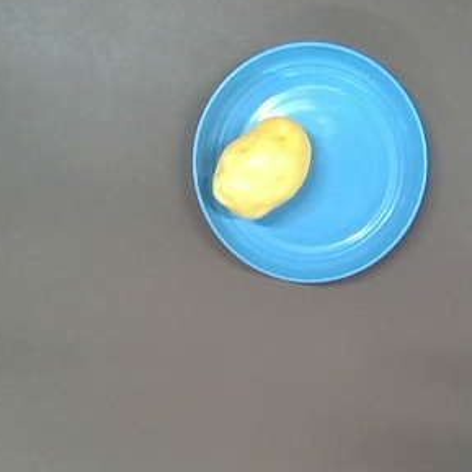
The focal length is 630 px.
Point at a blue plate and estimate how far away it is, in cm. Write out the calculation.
Position in the image: (355, 206)
Edge pixels: (226, 78), (394, 246)
Size in the image = sqrt((394 - 226)**2 + (246 - 78)**2) = 238 px
Real size ~ 19.9 cm
Depth = focal length * real size / size in the image = 630 * 19.9 / 238 = 52.7 cm
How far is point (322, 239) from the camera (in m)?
0.563
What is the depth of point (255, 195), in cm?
51.3
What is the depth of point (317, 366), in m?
0.597
